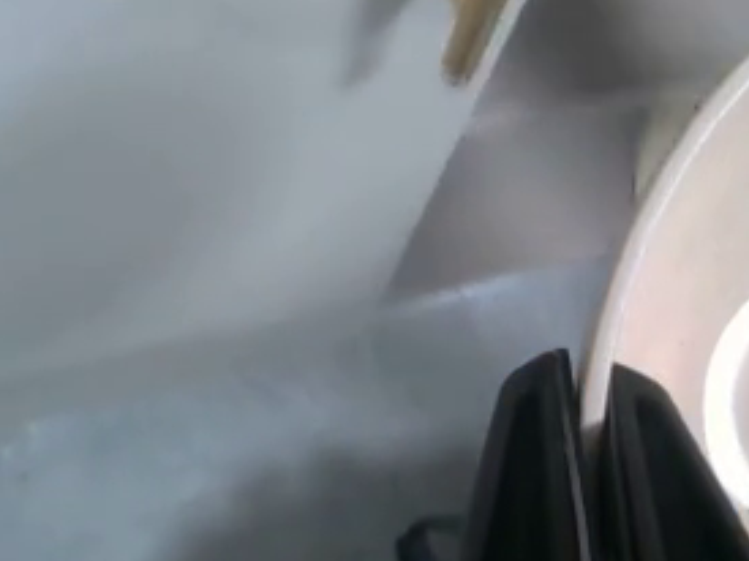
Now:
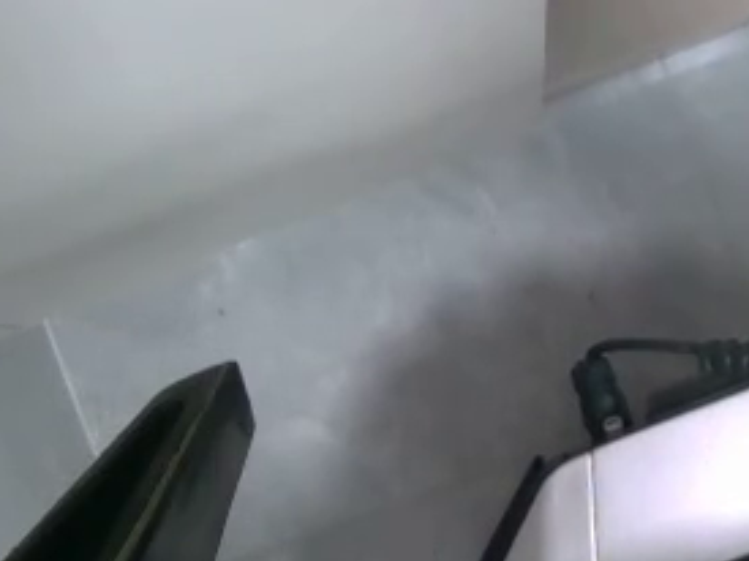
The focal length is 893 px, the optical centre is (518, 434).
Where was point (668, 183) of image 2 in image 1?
[459, 390]
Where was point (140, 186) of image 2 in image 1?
[15, 355]
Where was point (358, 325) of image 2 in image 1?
[166, 497]
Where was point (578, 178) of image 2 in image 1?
[383, 379]
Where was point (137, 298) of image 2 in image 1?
out of view
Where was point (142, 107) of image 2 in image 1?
[64, 292]
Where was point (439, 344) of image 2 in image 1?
[246, 519]
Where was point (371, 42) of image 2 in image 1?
[269, 262]
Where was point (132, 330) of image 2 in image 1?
out of view
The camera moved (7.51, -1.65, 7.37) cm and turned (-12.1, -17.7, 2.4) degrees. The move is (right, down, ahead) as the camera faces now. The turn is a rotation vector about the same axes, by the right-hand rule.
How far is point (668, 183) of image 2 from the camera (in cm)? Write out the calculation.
In image 1: (459, 390)
Lens distortion: small
With the camera's turn undone = (459, 390) rotated by (12.1, 17.7, -2.4) degrees = (737, 187)
Shift in x = 737 - 668 = 69 px
Pixels from centre = 737 - 518 = 219 px
Depth = (focal length * move right - pixels from centre * move ahead) / shift = (893 * 7.51 - 219 * 7.37) / 69 = (6706.43 - 1614.03) / 69 = 5092.4 / 69 = 73.8 cm
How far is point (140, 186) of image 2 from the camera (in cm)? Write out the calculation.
In image 1: (15, 355)
Lens distortion: small
With the camera's turn undone = (15, 355) rotated by (12.1, 17.7, -2.4) degrees = (316, 192)
Shift in x = 316 - 140 = 176 px
Pixels from centre = 316 - 518 = -202 px
Depth = (focal length * move right - pixels from centre * move ahead) / shift = (893 * 7.51 - (-202) * 7.37) / 176 = (6706.43 - (-1488.74)) / 176 = 8195.17 / 176 = 46.6 cm
